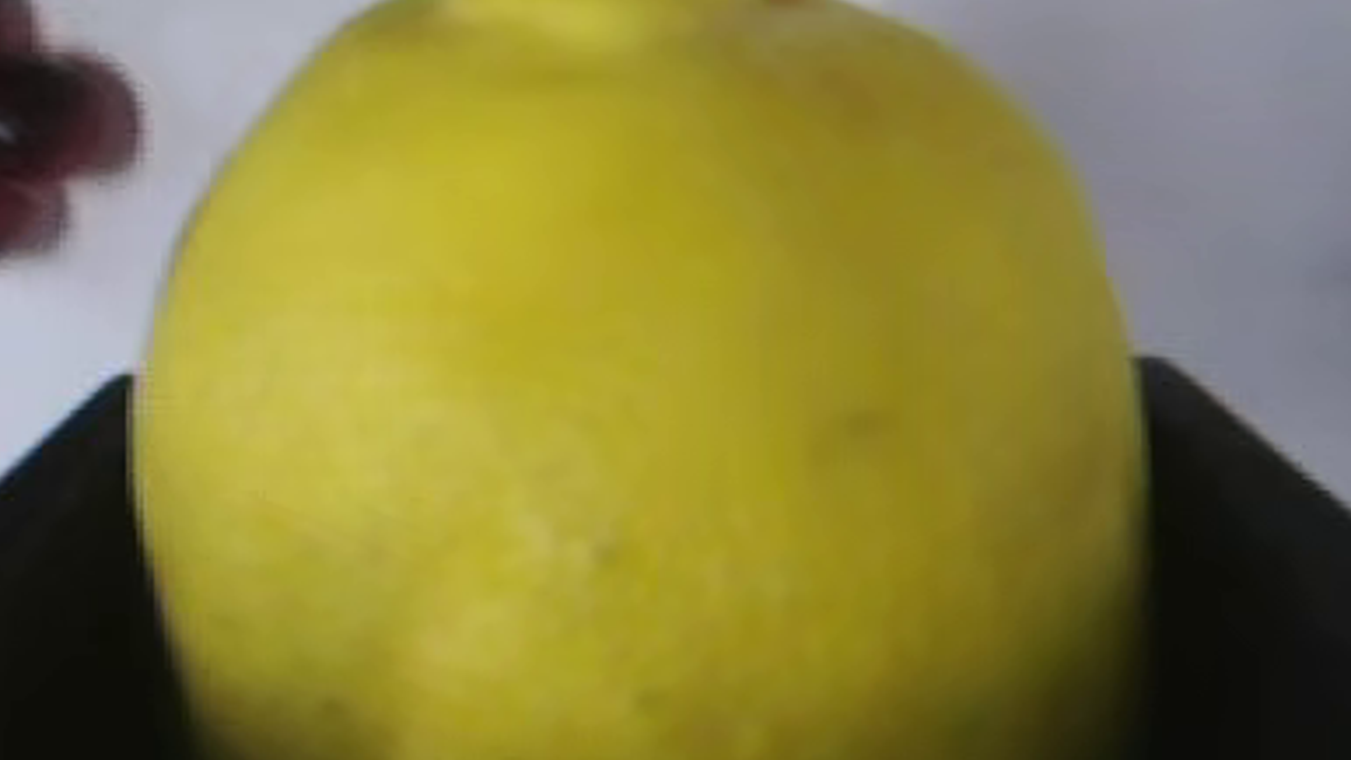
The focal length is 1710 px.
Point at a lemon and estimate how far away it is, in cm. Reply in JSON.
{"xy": [638, 415], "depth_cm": 7.9}
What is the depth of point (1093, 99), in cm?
17.8
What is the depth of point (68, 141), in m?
0.248
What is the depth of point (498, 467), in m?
0.079
